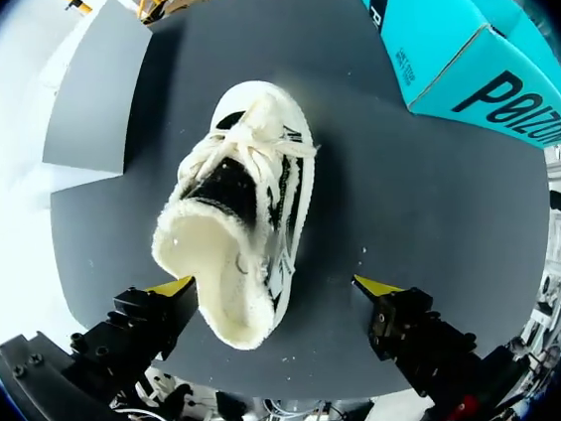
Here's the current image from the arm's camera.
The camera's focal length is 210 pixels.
The distance from the camera to the shoe at (244,210) is 11.2 cm.
Taking depth into account, point (330,245) and the shoe at (244,210) are 12.2 cm apart.
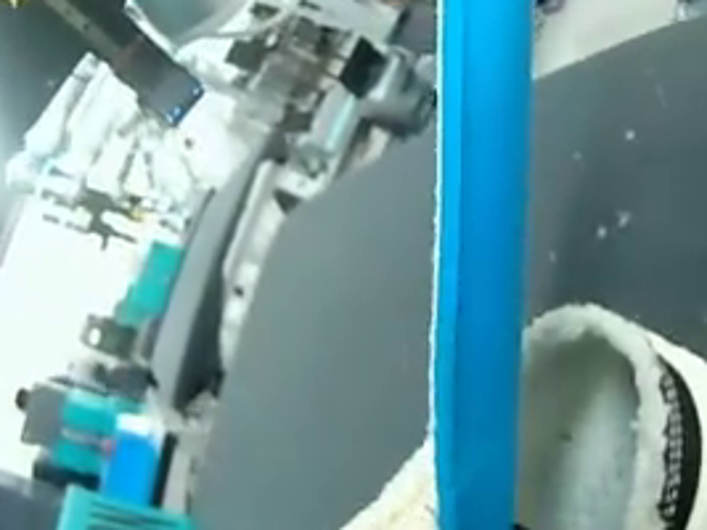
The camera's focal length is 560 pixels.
The distance from the camera to the insole at (485,160) is 6.9 cm.
Taking depth into account, the sneaker at (679,480) and the insole at (485,160) are 6.8 cm apart.
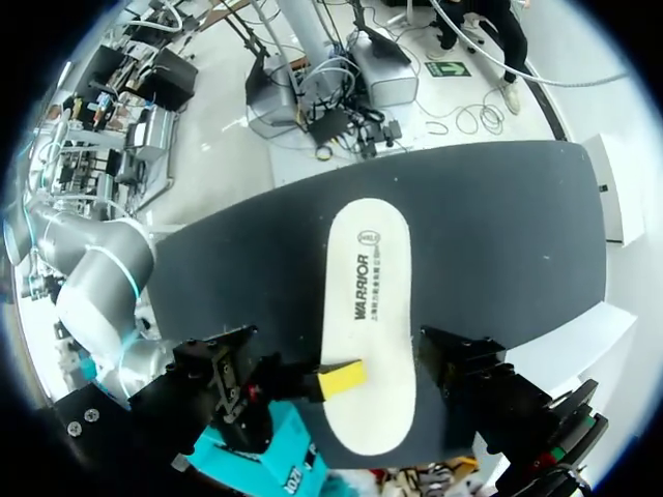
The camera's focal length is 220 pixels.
The distance from the camera to the insole at (367,301) is 16.9 cm.
Taking depth into account, the insole at (367,301) and point (253,137) are 132.6 cm apart.
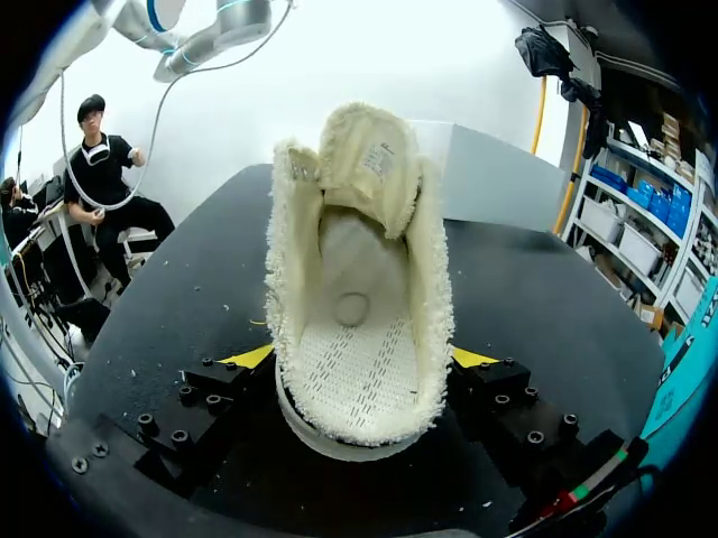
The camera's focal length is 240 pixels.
The distance from the camera to point (502,89) is 111.9 cm.
Taking depth into account, point (488,116) and the shoe at (360,324) are 182.0 cm apart.
